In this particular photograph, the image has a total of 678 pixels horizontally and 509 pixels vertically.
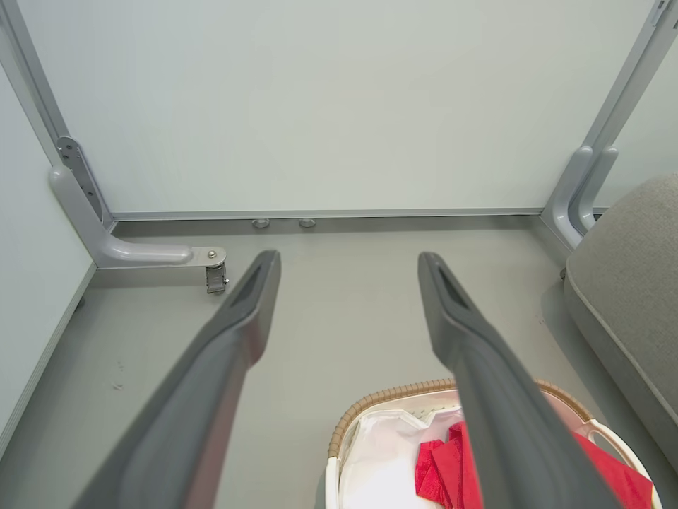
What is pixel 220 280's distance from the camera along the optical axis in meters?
0.65

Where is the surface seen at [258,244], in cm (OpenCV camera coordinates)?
(-18.4, -2.3, 79.4)

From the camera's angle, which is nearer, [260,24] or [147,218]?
[260,24]

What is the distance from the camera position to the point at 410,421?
41.9cm

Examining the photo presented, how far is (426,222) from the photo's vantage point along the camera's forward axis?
2.971 feet

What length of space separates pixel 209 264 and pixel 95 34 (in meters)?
0.39

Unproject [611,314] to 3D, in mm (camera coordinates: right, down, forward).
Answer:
(415, 91, 509)

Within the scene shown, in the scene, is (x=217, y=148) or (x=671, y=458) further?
(x=217, y=148)

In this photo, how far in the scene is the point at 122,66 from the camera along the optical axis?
1.767 ft

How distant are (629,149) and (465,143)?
0.39 meters

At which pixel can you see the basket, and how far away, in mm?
[381,396], 390 mm

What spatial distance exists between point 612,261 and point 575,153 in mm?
326

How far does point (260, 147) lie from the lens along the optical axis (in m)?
0.65

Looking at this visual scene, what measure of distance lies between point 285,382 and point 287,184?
38.7cm

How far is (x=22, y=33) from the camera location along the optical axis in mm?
486

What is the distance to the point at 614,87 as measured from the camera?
645mm

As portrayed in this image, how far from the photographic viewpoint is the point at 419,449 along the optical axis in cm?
42.5
